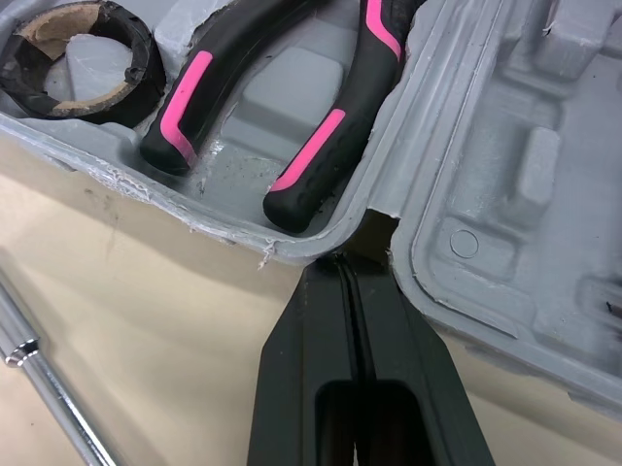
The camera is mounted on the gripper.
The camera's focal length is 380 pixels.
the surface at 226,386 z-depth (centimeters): 10.0
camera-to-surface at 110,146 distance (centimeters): 9.5
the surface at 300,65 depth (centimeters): 11.8
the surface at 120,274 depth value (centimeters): 11.4
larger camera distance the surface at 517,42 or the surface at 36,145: surface at 517,42
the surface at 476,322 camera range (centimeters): 7.8
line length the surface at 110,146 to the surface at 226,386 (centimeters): 6.9
